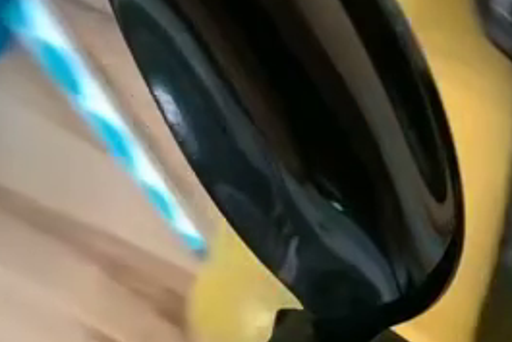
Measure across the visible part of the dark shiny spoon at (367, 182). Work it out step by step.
Physical span ~ 3.2 cm
Opposite edges: (240, 233), (452, 149)
Span in pixels = sqrt((452 - 240)**2 + (233 - 149)**2) = 228 px
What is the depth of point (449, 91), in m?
0.210
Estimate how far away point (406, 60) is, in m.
0.083
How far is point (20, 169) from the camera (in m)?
0.290
